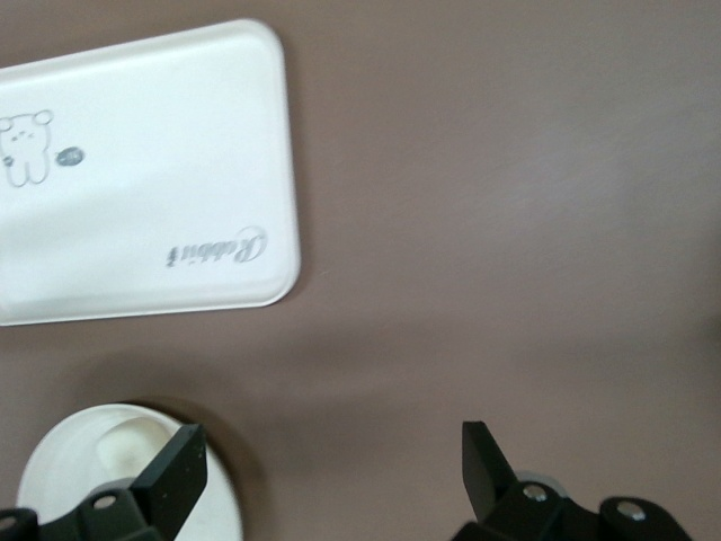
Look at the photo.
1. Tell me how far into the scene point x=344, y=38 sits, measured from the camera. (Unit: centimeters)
32.9
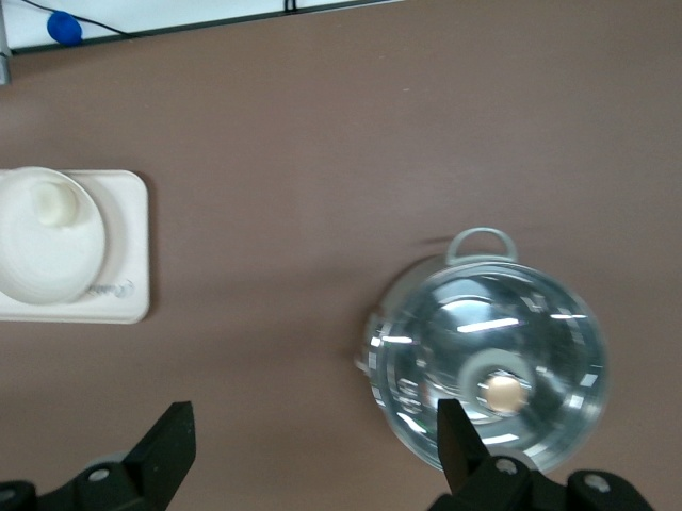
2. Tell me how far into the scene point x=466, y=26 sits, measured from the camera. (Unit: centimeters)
54.6
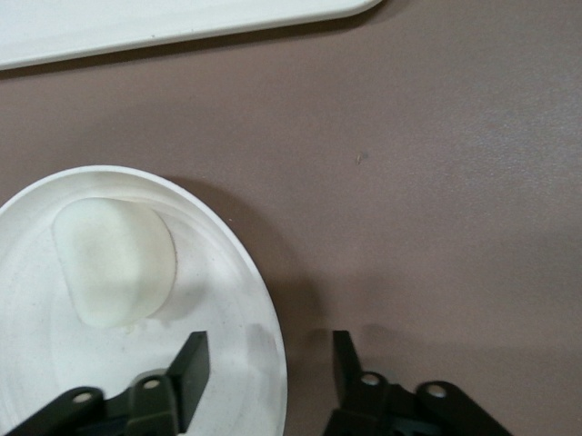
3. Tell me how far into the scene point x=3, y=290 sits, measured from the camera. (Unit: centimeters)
20.4
